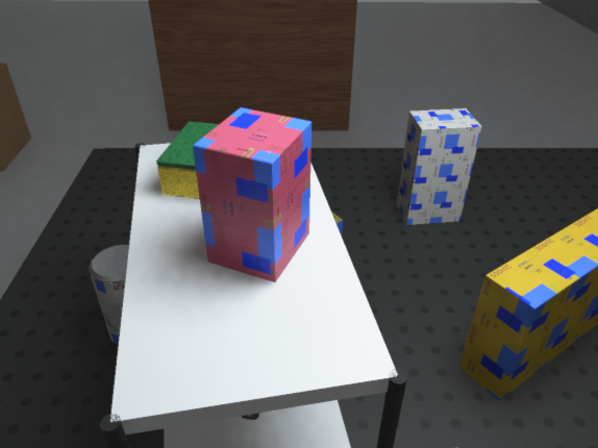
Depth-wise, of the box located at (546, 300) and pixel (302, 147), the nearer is pixel (302, 147).
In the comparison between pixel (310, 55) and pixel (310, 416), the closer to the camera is pixel (310, 416).
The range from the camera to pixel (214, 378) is 35.8cm.
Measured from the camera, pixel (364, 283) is 76.7cm away.
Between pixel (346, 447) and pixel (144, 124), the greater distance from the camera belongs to pixel (144, 124).
